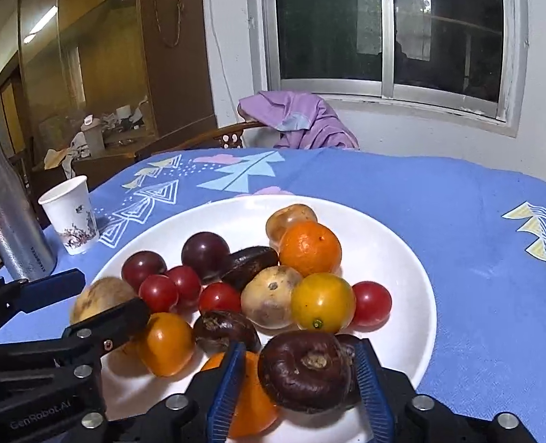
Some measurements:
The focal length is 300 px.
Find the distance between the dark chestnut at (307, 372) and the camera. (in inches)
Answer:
4.3 inches
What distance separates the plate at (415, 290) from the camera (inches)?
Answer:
6.9 inches
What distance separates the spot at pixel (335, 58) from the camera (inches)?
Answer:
47.9 inches
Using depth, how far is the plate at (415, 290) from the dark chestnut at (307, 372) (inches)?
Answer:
4.2 inches
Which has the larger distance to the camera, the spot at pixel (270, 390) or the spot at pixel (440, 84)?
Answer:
the spot at pixel (440, 84)
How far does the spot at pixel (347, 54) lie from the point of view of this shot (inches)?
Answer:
46.6 inches
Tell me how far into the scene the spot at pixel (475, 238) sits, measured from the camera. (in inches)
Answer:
10.2 inches
